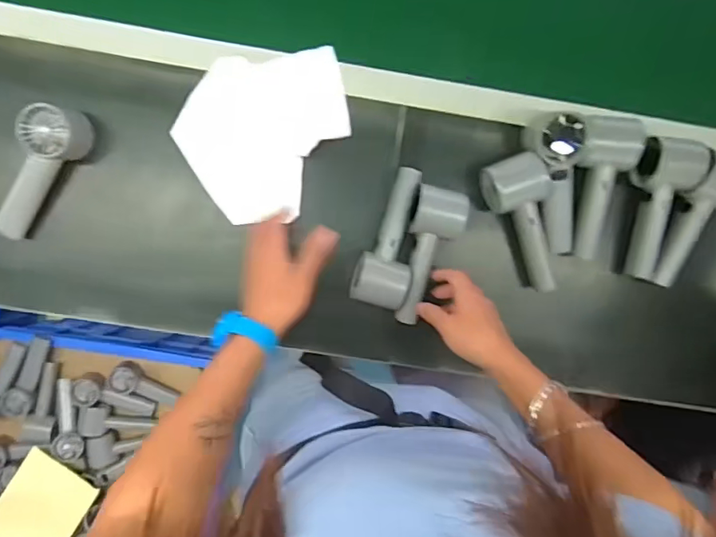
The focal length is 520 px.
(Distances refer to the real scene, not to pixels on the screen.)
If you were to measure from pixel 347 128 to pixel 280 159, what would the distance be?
83 mm

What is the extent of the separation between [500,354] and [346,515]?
31.8 cm

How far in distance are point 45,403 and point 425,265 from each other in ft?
2.704

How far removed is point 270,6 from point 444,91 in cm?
35.7

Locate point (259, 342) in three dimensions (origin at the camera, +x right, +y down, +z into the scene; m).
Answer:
(-0.092, 0.069, 0.474)

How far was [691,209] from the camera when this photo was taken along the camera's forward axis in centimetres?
61.0

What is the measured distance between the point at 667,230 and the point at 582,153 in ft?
0.477

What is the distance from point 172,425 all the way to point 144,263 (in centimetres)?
29.1

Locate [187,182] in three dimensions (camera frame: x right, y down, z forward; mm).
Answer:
(-198, -100, 597)

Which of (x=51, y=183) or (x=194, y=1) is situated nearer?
(x=51, y=183)

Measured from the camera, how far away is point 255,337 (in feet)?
1.559

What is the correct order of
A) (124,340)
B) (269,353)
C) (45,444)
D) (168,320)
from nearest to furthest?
(269,353) → (168,320) → (45,444) → (124,340)

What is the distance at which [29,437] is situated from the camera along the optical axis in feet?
3.123

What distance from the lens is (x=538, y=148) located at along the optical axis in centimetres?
58.6

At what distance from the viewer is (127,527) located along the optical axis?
1.071 ft

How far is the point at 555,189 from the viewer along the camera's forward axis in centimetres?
60.4

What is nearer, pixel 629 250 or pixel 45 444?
pixel 629 250

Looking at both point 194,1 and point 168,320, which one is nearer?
point 168,320

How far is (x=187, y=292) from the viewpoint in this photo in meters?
0.634

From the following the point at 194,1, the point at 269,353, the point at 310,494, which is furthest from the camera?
the point at 194,1

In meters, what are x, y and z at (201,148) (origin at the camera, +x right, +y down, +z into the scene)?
(-0.179, -0.136, 0.591)

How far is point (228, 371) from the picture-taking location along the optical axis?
444mm

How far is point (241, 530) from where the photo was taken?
0.635 ft
